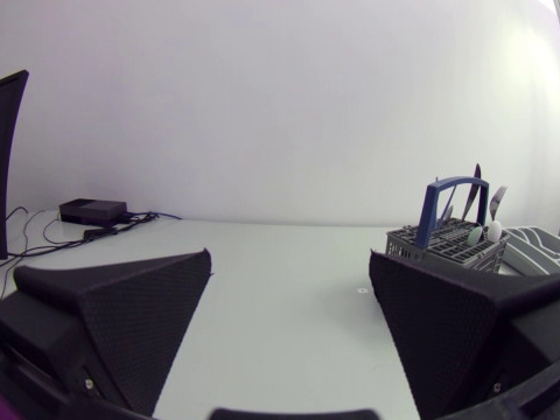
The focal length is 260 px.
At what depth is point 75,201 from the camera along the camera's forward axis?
74.2 centimetres

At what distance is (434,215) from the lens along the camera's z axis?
317mm

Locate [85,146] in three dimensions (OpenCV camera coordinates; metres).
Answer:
(-0.736, -0.221, 0.777)

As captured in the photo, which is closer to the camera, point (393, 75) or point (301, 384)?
point (301, 384)

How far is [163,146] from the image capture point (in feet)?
2.540

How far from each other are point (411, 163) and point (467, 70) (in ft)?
1.416

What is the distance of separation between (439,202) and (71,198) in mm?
1400

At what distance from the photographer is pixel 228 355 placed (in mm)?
293

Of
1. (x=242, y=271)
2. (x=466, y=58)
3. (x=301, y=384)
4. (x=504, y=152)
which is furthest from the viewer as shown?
(x=504, y=152)

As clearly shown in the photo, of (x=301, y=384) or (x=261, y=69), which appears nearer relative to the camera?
(x=301, y=384)

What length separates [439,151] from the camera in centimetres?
75.0

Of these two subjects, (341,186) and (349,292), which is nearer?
(349,292)

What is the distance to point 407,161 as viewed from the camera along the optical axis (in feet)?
2.505

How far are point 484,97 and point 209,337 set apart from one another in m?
1.088

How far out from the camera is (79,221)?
0.681 meters

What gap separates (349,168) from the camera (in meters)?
0.776

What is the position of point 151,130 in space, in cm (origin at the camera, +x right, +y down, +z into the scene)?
(-42.4, -25.2, 76.1)

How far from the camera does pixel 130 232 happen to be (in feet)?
2.215

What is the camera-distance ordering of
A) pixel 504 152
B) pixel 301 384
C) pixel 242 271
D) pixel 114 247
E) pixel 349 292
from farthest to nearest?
1. pixel 504 152
2. pixel 114 247
3. pixel 242 271
4. pixel 349 292
5. pixel 301 384

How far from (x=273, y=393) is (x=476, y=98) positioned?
1.032 m

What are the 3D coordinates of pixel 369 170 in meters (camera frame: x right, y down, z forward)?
(0.275, -0.119, 0.775)

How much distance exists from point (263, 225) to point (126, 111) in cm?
60.6

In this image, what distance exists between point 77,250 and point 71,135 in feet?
1.813
